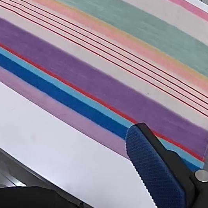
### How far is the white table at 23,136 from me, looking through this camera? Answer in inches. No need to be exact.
Approximately 13 in

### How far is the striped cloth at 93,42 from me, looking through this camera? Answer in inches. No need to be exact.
Approximately 17 in

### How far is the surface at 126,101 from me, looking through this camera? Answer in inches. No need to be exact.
Approximately 16 in

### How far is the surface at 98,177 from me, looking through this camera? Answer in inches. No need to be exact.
Approximately 14 in

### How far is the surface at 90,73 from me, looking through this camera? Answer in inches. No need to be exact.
Approximately 16 in

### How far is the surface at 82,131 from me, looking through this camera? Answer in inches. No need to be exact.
Approximately 14 in

